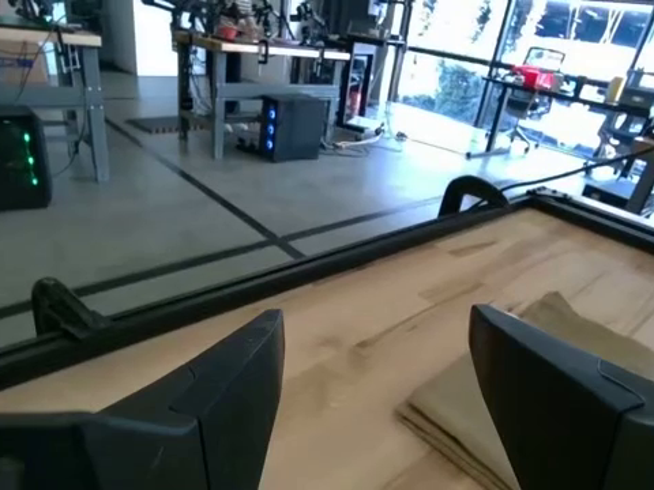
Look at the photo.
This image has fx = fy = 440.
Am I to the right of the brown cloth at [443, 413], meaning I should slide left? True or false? false
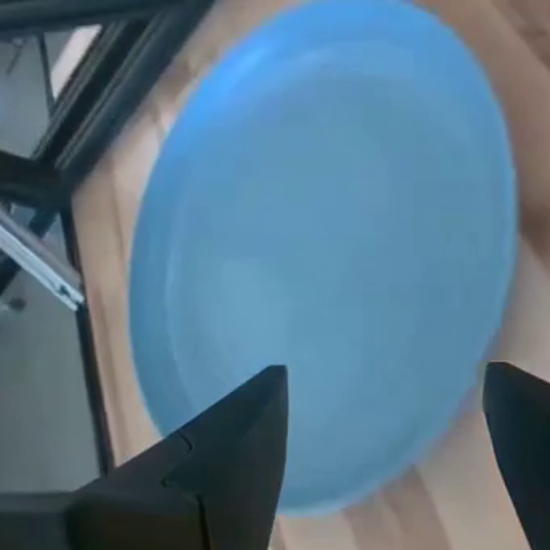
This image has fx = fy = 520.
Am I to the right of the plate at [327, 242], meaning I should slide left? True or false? true
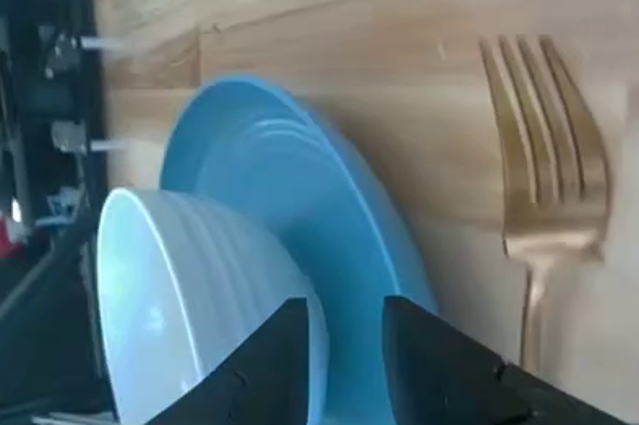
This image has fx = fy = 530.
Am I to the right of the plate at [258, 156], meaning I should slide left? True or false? true
